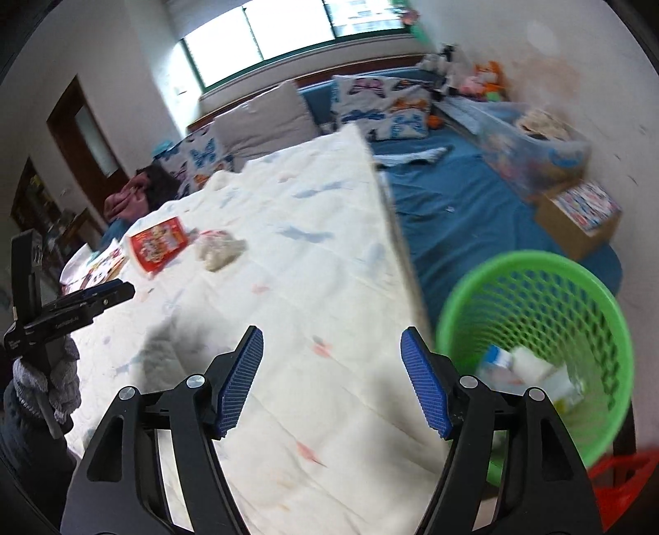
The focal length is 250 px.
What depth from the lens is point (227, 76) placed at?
180.2 centimetres

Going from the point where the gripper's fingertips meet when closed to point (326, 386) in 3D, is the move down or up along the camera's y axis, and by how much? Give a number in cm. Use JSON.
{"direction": "down", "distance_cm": 6.4}

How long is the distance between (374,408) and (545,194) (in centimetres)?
73.9

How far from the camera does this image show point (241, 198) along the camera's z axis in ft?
1.544

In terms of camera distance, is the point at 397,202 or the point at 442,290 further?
the point at 397,202

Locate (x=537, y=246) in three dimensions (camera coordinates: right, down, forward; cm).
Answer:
(57.8, -5.4, 54.1)

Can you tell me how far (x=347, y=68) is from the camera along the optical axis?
1458mm

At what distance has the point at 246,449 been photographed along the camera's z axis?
166 millimetres

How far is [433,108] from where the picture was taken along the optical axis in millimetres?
1224

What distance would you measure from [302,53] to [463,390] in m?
2.435

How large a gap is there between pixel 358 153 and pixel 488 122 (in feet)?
2.186

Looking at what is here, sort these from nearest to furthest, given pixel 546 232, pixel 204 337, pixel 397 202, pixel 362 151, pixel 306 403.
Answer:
pixel 306 403, pixel 204 337, pixel 362 151, pixel 546 232, pixel 397 202

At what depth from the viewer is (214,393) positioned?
0.231ft

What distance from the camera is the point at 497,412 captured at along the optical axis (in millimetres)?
60

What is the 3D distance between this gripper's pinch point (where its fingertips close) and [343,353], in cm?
9.0

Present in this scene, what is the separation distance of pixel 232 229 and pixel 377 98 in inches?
50.52

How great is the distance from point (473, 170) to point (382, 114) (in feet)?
2.200

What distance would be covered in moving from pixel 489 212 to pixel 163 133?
223.9 centimetres

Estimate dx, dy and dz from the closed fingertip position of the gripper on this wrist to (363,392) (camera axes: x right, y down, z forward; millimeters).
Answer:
(24, 64, 53)

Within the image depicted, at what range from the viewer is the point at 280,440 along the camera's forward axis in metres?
0.168

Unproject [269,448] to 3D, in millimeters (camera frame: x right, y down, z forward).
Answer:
(-51, 151, 164)

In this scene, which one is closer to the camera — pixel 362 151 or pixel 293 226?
pixel 293 226

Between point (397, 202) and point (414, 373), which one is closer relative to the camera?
point (414, 373)

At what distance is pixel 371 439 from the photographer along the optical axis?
0.506 feet

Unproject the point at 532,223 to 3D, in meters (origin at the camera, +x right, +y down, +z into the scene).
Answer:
(0.617, -0.130, 0.593)

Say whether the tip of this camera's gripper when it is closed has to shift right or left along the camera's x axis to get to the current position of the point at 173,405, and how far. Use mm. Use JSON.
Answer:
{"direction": "left", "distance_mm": 51}

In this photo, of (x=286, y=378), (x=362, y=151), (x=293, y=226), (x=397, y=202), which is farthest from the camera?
(x=397, y=202)
